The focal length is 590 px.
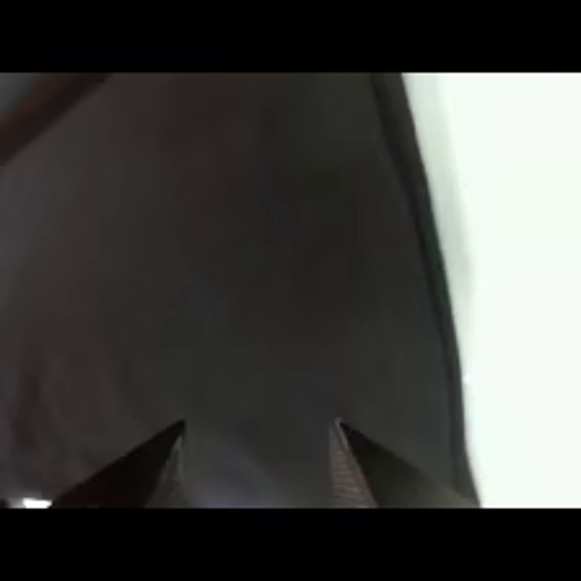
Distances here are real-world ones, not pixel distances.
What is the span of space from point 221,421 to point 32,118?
0.611 ft

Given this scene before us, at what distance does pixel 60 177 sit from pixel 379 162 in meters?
0.182

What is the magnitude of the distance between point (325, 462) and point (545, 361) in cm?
10.7

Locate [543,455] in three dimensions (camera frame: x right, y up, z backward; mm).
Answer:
(98, -45, -202)

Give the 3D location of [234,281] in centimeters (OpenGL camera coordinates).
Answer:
(-0.8, 1.8, -26.3)

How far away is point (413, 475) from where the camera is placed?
149 millimetres

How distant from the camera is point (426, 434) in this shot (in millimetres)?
227

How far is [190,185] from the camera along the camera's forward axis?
0.261 metres

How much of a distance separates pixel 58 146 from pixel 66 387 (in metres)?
0.147

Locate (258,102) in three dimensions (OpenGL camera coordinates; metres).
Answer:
(0.002, 0.084, -0.228)

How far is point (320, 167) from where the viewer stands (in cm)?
22.0

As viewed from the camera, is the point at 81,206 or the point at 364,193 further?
the point at 81,206

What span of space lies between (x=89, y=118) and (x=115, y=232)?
0.055 metres

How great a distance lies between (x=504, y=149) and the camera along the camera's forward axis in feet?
0.590

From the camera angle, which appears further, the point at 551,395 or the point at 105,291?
the point at 105,291

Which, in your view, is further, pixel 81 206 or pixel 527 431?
pixel 81 206

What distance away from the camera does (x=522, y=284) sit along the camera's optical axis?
0.189 metres

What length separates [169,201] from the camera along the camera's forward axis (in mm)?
272

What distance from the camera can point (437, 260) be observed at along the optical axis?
20.3 cm

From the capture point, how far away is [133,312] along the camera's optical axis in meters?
0.312

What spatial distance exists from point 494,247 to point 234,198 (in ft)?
0.351
